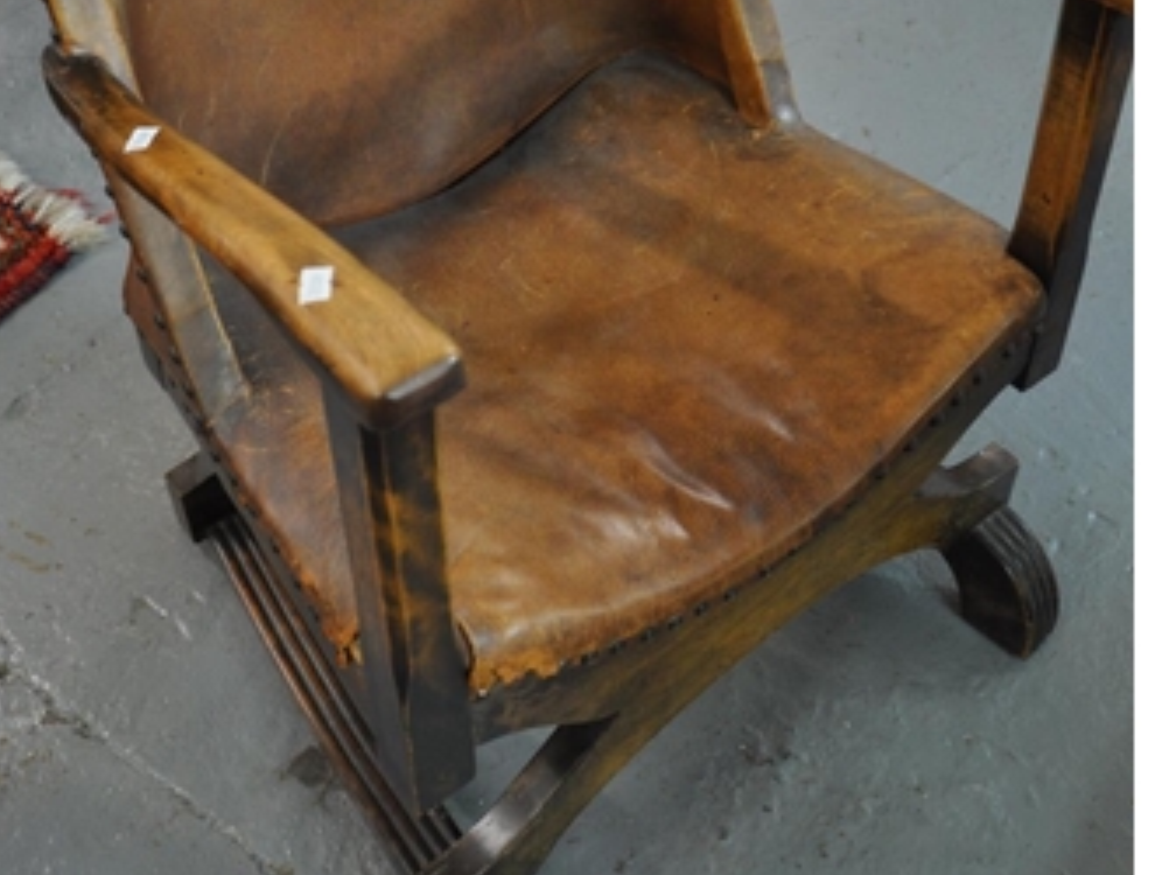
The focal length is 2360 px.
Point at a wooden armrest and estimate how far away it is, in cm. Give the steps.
Position in the image: (267, 253)
Endpoints: (43, 57), (442, 400)
Size in the image = √((442 − 43)² + (400 − 57)²) = 526 px
Real size ≈ 28.1 cm
Depth = focal length × real size / size in the image = 2360 × 28.1 / 526 = 126.1 cm
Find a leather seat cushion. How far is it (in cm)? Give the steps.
Position in the image: (642, 365)
Endpoints: (278, 533), (971, 211)
Size in the image = √((971 − 278)² + (533 − 211)²) = 764 px
Real size ≈ 50.4 cm
Depth = focal length × real size / size in the image = 2360 × 50.4 / 764 = 155.7 cm
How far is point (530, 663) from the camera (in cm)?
137.9
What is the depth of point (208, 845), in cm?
171.2
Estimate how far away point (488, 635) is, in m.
1.37
